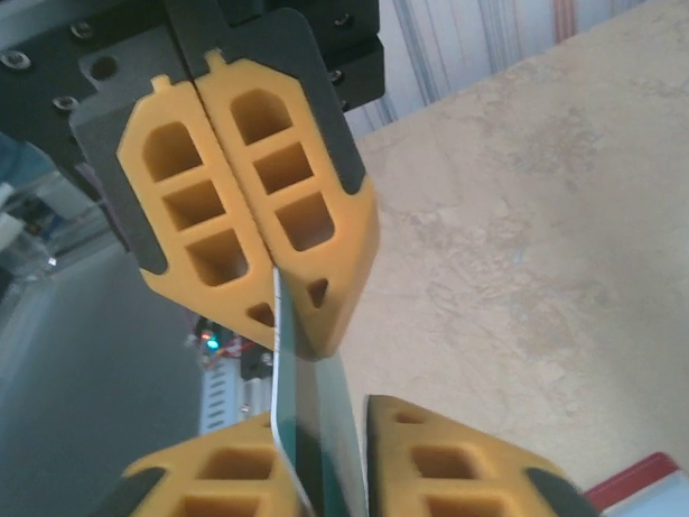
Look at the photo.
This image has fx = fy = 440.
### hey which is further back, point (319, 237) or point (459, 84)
point (459, 84)

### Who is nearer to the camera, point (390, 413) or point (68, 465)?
point (390, 413)

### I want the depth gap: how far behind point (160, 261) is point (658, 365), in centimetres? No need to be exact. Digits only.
22

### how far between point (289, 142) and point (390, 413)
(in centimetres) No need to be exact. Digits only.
6

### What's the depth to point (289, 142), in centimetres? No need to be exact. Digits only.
9

